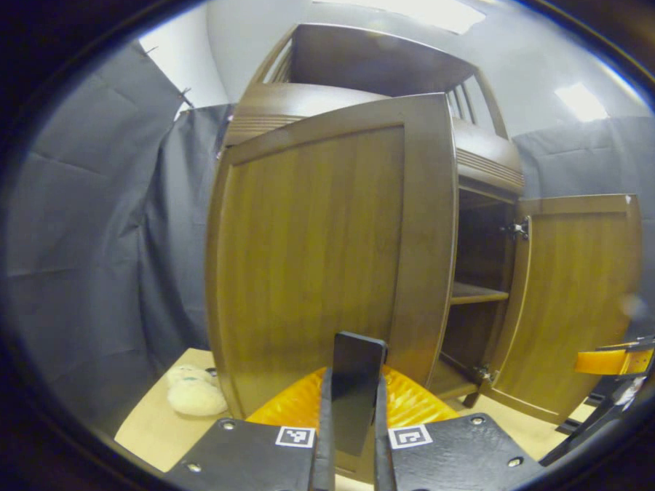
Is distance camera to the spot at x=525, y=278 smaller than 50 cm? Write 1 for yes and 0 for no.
1
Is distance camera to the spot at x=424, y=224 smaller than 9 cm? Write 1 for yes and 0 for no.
0
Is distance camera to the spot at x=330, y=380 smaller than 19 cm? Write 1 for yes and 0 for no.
1
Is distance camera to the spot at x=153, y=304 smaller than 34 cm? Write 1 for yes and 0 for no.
0
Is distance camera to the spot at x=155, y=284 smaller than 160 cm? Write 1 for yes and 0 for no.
1
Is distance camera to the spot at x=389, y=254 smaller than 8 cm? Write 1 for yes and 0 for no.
0
